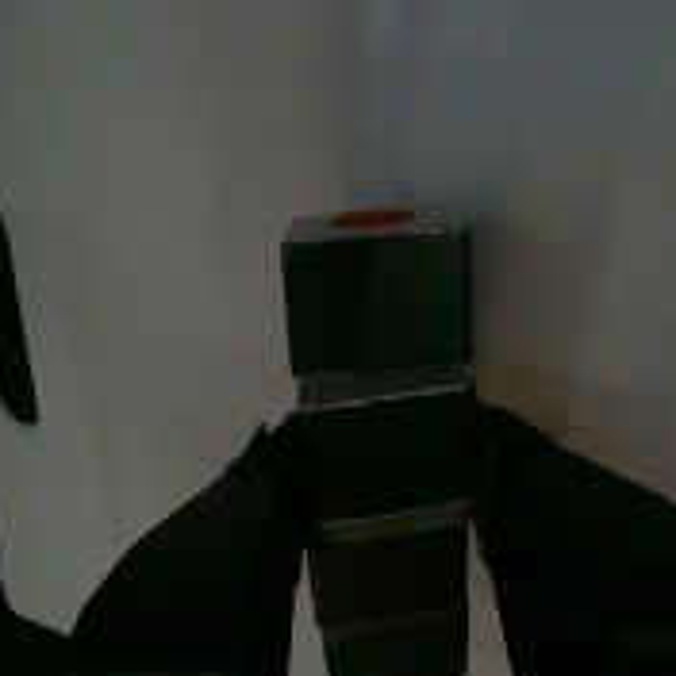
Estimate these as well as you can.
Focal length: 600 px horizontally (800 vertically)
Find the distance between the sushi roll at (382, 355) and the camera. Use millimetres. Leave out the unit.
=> 123
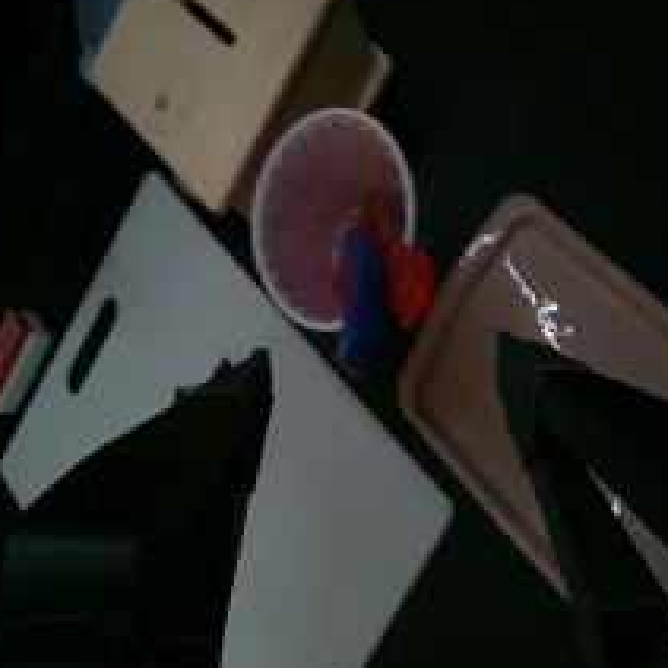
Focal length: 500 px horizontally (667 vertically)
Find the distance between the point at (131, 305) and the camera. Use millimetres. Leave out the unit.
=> 474
